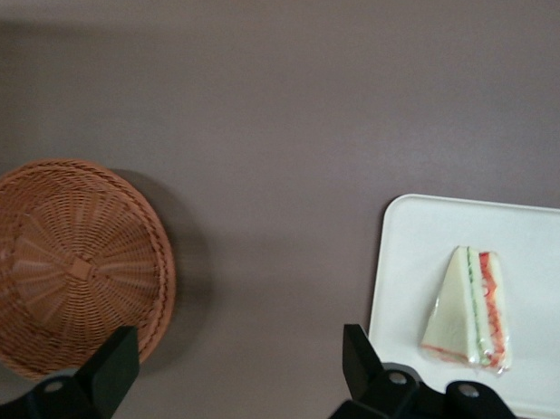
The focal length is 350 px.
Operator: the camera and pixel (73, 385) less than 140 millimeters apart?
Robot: yes
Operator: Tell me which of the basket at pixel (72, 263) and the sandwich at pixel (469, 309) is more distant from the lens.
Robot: From the camera's viewpoint, the farther of the basket at pixel (72, 263) and the sandwich at pixel (469, 309) is the basket.
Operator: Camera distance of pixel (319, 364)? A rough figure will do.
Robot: From the lens, pixel (319, 364) is about 464 millimeters away.
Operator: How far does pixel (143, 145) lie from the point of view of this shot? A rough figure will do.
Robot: In camera coordinates, pixel (143, 145) has a depth of 475 millimeters.
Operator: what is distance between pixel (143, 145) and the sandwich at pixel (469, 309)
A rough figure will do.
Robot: The distance from pixel (143, 145) to the sandwich at pixel (469, 309) is 458 millimeters.
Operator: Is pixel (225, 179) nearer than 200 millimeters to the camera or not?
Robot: no
